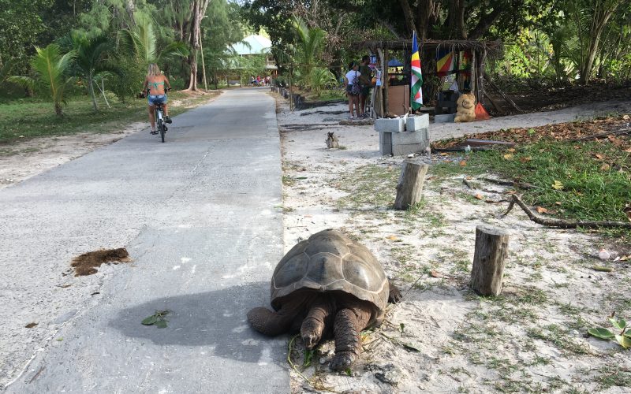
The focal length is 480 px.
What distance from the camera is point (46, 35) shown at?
35.2 meters

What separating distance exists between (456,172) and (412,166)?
2.04m

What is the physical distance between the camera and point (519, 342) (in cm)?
286

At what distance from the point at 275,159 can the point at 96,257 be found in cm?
476

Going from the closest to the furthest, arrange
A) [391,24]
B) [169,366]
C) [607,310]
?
[169,366] < [607,310] < [391,24]

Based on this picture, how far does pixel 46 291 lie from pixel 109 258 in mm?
663

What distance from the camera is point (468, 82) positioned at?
14.7m

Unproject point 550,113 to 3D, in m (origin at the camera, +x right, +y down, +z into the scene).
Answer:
(6.57, -2.32, 13.45)

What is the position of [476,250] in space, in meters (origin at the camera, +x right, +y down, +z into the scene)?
(1.17, 0.39, 3.50)

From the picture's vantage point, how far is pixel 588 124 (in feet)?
32.3

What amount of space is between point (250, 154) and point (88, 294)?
19.5 ft

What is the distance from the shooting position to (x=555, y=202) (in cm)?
539

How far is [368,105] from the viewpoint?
1595 cm

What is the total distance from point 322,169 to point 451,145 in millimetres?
2755

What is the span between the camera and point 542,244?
4.41 metres

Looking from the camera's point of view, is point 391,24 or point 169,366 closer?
point 169,366

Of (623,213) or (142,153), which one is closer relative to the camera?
(623,213)

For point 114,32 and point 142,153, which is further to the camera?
point 114,32

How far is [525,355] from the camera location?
2.73m

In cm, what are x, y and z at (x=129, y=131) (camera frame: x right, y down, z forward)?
(-539, -189, 1400)

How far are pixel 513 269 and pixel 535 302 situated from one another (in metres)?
0.60

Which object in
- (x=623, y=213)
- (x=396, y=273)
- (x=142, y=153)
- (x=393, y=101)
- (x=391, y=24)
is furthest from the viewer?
(x=391, y=24)

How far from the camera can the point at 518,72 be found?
24.6 metres
